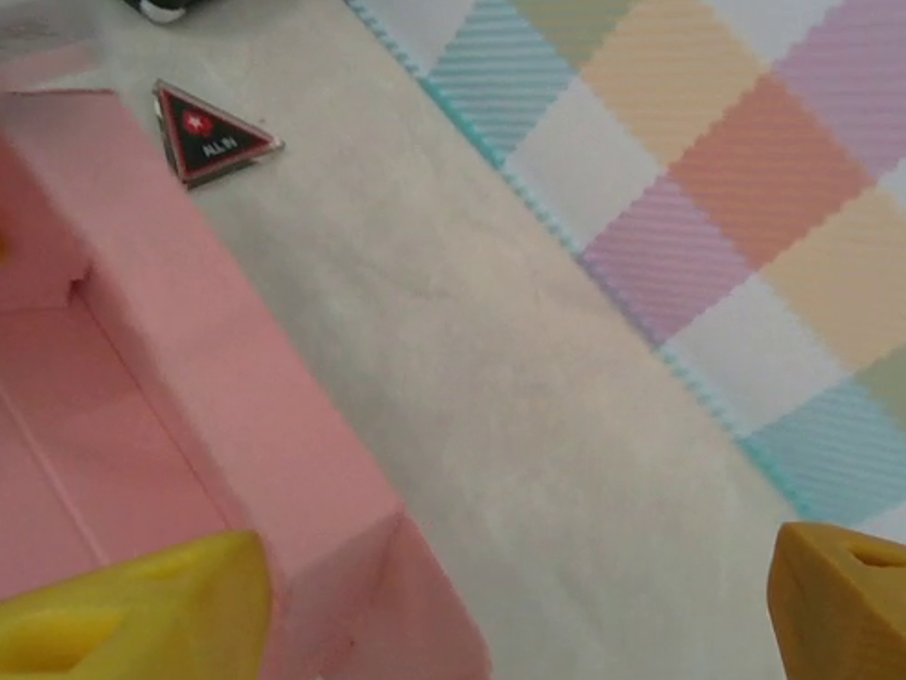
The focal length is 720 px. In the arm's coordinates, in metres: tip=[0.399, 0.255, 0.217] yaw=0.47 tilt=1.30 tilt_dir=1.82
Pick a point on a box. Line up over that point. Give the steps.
Box: pixel (188, 315)
Going straight down, the gripper lands: below the picture
Offset right in the picture ≈ -0.041 m
Offset up in the picture ≈ 0.083 m
Picture right, in the arm's axes = (cos(yaw), sin(yaw)) = (cos(0.47), sin(0.47)) = (0.892, 0.453)
Picture up, in the arm's axes = (-sin(yaw), cos(yaw)) = (-0.453, 0.892)
Move = offset right · picture right + offset up · picture up = -0.041 · (0.892, 0.453) + 0.083 · (-0.453, 0.892) = (-0.074, 0.055) m
Goal = tip + move = (0.399, 0.255) + (-0.074, 0.055) = (0.325, 0.310) m
Distance to move = √((-0.074)² + 0.055²) = 0.092 m
Already lined up (within 0.02 m)? 0.092 ≥ 0.02, so no
